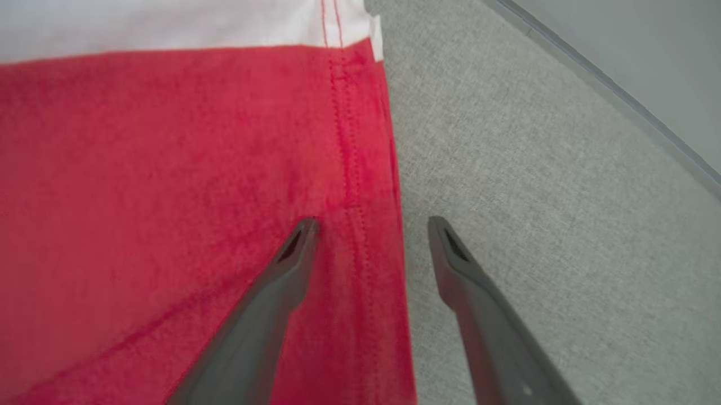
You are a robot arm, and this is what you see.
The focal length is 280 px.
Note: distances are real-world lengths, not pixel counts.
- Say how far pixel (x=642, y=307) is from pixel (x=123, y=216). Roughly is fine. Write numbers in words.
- two hundred forty-five millimetres
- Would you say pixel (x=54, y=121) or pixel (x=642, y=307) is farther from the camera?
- pixel (x=642, y=307)
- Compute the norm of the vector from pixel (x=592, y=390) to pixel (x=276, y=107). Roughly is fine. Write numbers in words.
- two hundred one millimetres
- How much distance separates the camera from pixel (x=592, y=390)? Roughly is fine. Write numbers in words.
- one hundred thirty-three millimetres
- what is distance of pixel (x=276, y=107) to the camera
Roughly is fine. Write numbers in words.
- one hundred ten millimetres
